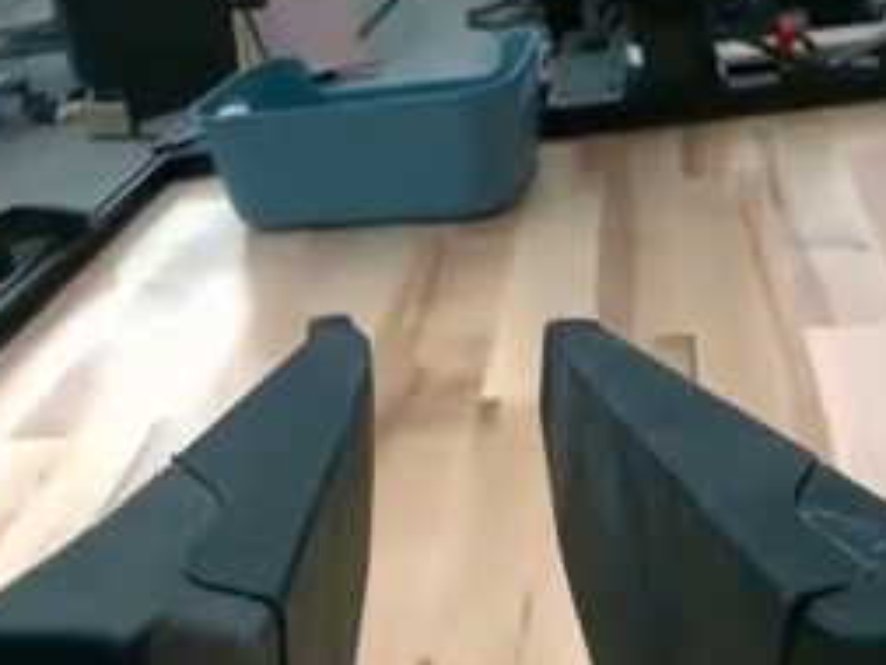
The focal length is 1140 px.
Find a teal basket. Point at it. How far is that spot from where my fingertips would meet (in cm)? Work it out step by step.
Where the fingertips would meet: at (462, 366), depth ≈ 11.0 cm
Teal basket: at (351, 155), depth ≈ 64.8 cm
Ahead = object depth - fingertip depth = 64.8 - 11.0 = 53.8 cm
Right of the fingertips ≈ -1.3 cm
Down from the fingertips ≈ -2.6 cm
Distance = √(ahead² + right² + down²) = √(53.8² + (-1.3)² + (-2.6)²) = 53.9 cm
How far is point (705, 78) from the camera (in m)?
0.73
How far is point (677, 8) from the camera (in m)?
0.73
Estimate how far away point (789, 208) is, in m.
0.59
